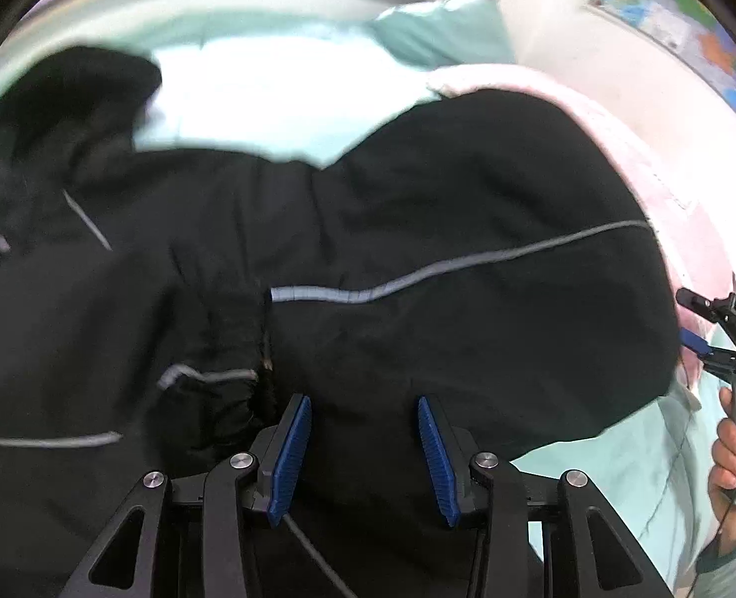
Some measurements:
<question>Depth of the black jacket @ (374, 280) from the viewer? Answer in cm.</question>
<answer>Its depth is about 14.0 centimeters.</answer>
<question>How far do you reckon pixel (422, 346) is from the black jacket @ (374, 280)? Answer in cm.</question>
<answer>I'd say 3.7 centimeters.</answer>
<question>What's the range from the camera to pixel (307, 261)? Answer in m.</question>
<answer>Close to 0.145 meters.</answer>
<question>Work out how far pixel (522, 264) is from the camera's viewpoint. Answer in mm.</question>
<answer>135 millimeters or so.</answer>
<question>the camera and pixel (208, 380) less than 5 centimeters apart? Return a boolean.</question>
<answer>False</answer>
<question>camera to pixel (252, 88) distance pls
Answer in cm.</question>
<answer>It's roughly 30.4 centimeters from the lens.</answer>
